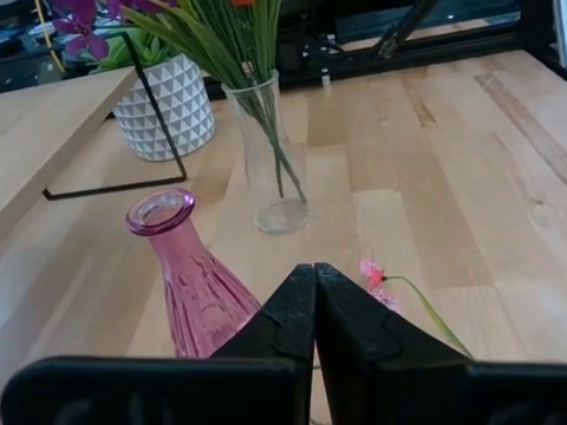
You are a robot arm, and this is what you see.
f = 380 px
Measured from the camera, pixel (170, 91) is 48 cm away.
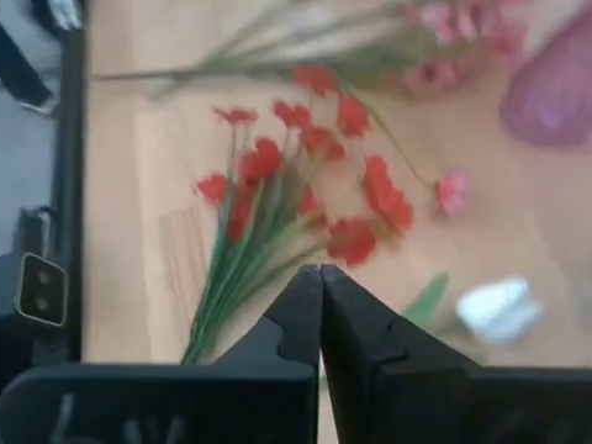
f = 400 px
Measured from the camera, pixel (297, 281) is 9 cm away.
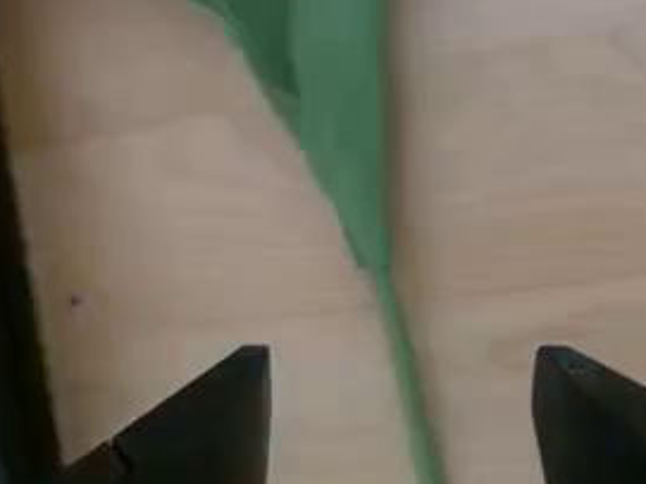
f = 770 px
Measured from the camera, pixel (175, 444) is 7 cm away.
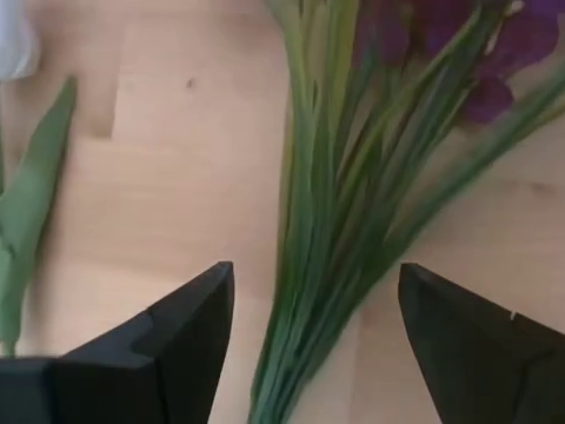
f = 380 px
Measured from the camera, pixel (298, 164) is 11 cm away.
